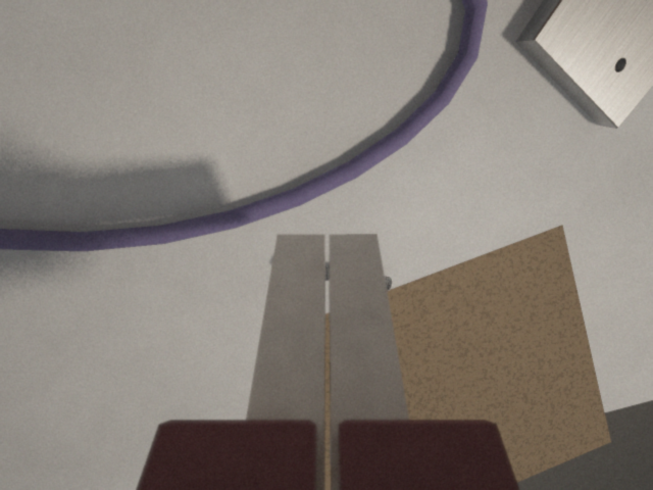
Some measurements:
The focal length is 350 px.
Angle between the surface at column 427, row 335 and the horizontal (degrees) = 20
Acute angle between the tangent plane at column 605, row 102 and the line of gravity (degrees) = 90
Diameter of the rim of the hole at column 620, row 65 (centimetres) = 0.5
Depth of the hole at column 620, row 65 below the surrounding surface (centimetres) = 0.3
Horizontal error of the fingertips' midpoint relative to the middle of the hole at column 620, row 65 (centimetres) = 11.8
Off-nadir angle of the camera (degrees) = 30
